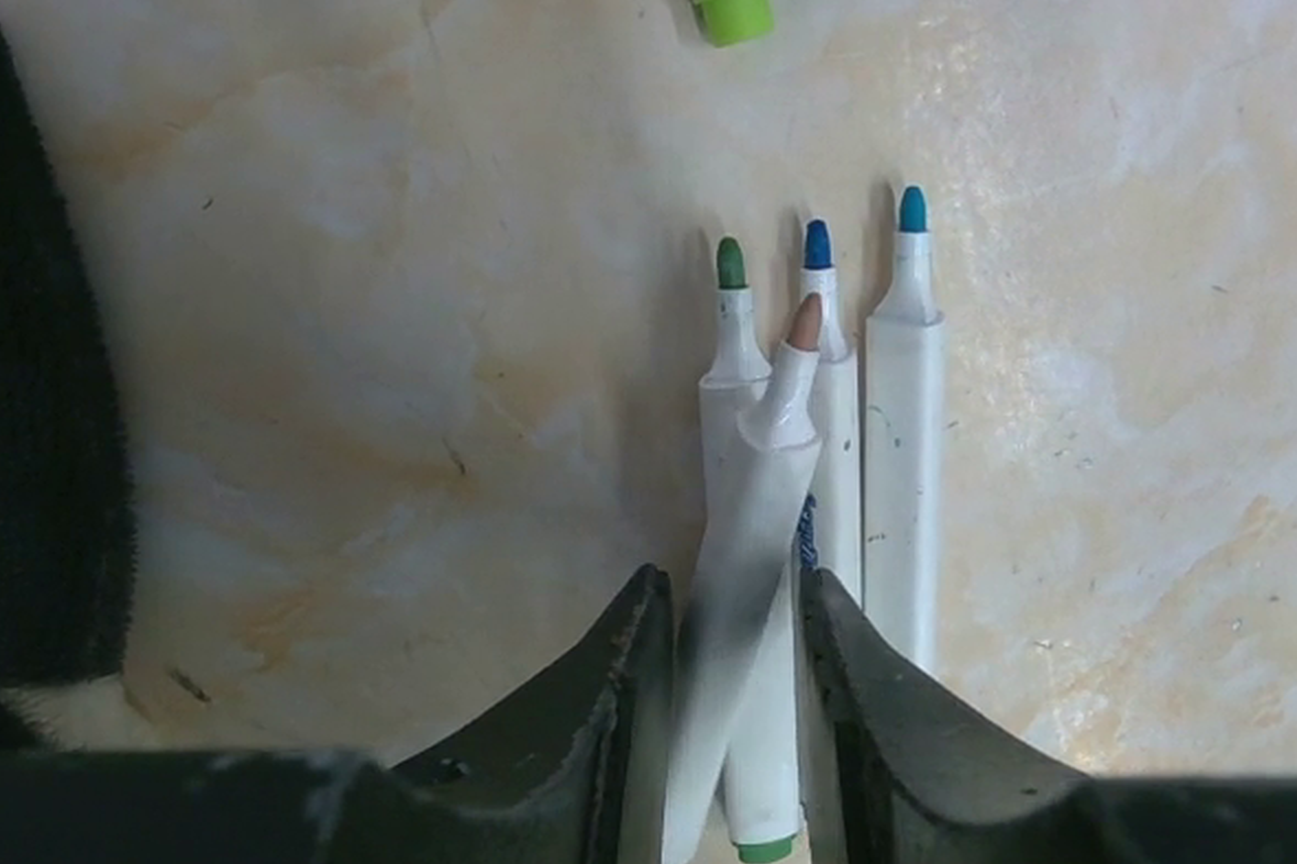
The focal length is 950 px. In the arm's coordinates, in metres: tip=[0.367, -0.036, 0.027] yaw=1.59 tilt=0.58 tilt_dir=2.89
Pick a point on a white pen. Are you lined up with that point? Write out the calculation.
White pen: at (904, 339)
Where the gripper would land: (736, 594)
Error right in the image ≈ 0.027 m
Error up in the image ≈ 0.039 m
Image right, in the arm's axes = (cos(yaw), sin(yaw)) = (cos(1.59), sin(1.59)) = (-0.019, 1.000)
Image up, in the arm's axes = (-sin(yaw), cos(yaw)) = (-1.000, -0.019)
Move = error right × image right + error up × image up = 0.027 × (-0.019, 1.000) + 0.039 × (-1.000, -0.019) = (-0.040, 0.026) m
New position = tip + move = (0.367, -0.036) + (-0.040, 0.026) = (0.327, -0.010) m
Distance to move = √((-0.040)² + 0.026²) = 0.048 m
Lined up (within 0.02 m)? 0.048 ≥ 0.02, so no
